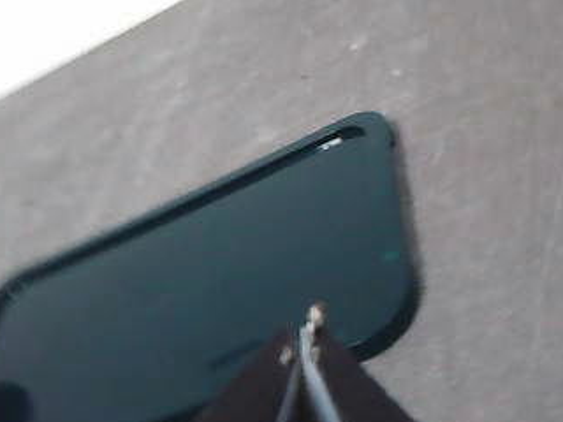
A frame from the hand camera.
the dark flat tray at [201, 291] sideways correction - 4.7 cm left
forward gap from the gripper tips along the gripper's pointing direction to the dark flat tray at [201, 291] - 22.2 cm
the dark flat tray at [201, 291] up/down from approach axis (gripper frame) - 10.4 cm down
